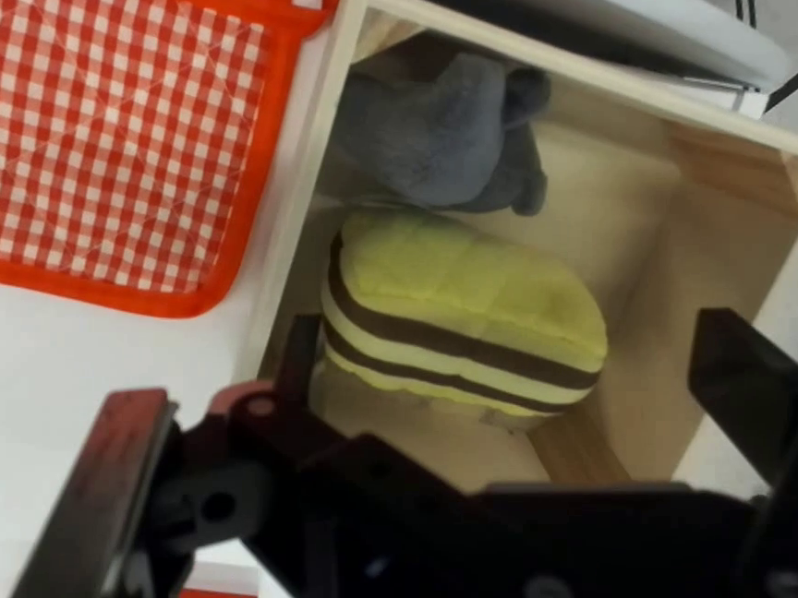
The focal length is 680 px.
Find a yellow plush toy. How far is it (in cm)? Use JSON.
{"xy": [461, 315], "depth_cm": 18.1}
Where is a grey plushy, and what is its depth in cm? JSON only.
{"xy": [437, 137], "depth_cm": 16.5}
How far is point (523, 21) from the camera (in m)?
0.220
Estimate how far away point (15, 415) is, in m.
0.239
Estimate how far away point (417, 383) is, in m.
0.191
